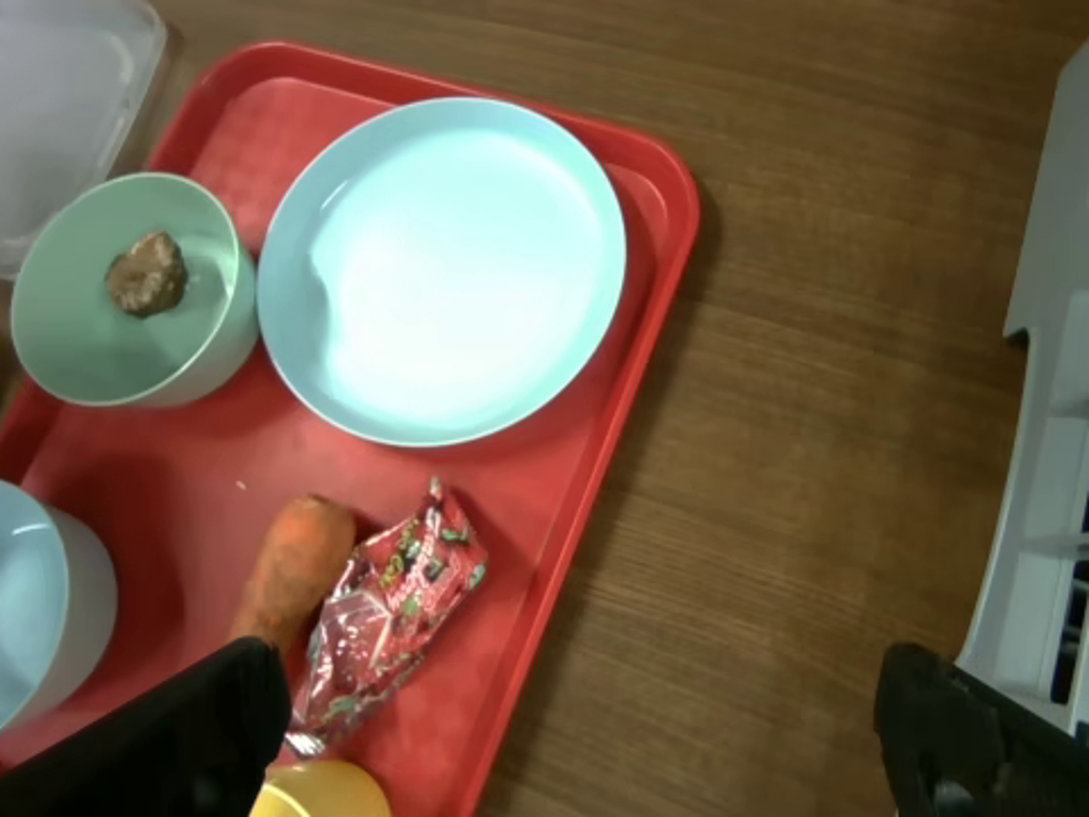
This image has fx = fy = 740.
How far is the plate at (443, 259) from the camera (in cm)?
36.3
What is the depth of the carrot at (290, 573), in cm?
31.7
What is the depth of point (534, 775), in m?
0.315
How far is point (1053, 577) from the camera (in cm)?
25.0
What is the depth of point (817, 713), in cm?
30.7
